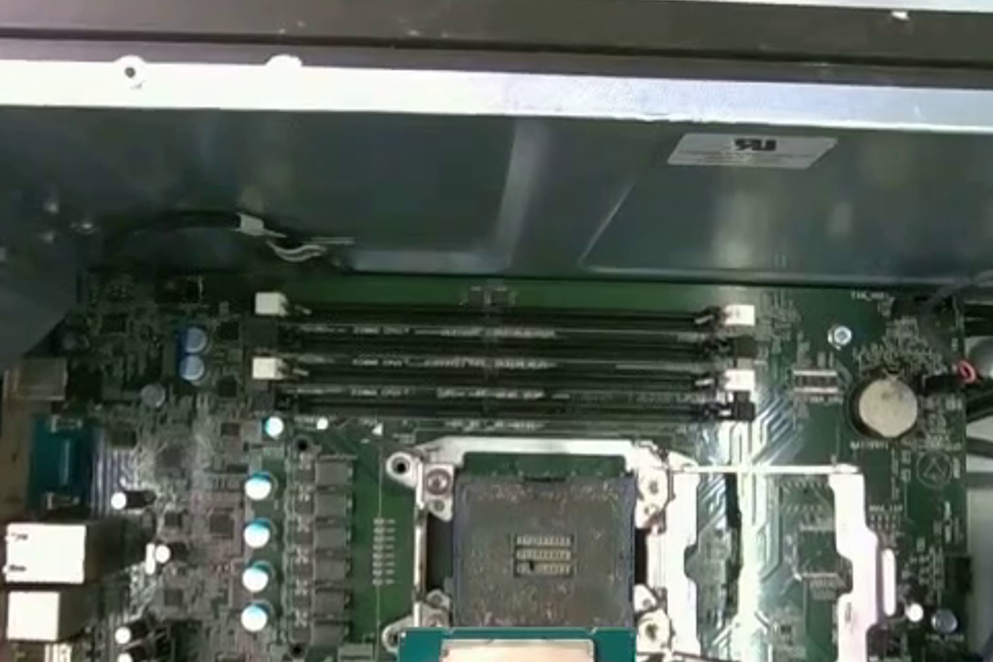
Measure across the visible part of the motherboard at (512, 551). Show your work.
Physical span ~ 27.0 cm
Edges: (144, 546), (964, 558)
Apparent span = sqrt((964 - 144)**2 + (558 - 546)**2) = 820 px
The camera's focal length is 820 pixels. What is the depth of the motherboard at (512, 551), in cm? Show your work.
Distance from the camera = focal length * physical span / apparent span = 820 * 27.0 / 820 = 27.0 cm
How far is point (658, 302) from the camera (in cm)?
27.2
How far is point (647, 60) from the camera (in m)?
0.124
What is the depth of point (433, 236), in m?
0.228
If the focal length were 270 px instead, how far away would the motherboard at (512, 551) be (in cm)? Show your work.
Distance from the camera = focal length * physical span / apparent span = 270 * 27.0 / 820 = 8.9 cm
